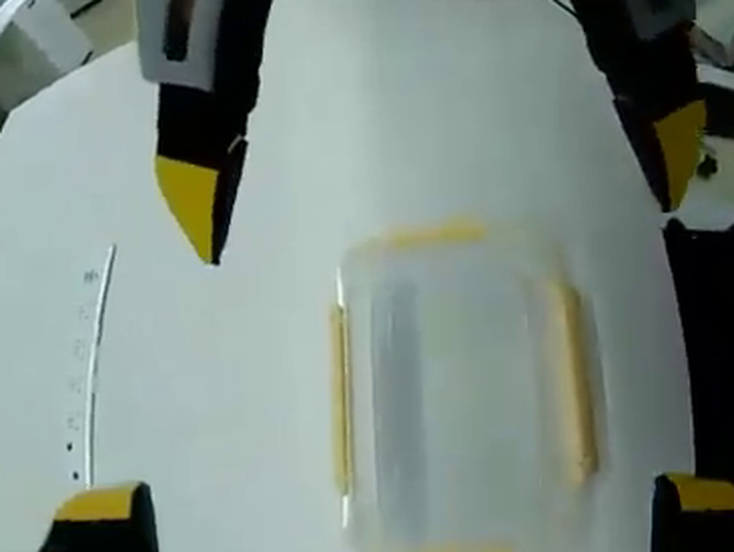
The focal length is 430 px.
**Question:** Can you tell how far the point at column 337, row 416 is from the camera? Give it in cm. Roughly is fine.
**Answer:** It's roughly 25 cm from the lens.

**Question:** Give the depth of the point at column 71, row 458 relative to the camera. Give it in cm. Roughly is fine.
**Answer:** It's 36 cm away.

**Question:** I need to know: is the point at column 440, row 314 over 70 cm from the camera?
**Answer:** no

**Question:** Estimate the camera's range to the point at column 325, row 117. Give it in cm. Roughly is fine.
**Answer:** It's about 42 cm away.

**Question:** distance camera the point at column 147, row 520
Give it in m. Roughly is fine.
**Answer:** 0.09 m, roughly.

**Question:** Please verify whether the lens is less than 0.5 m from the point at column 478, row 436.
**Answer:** yes

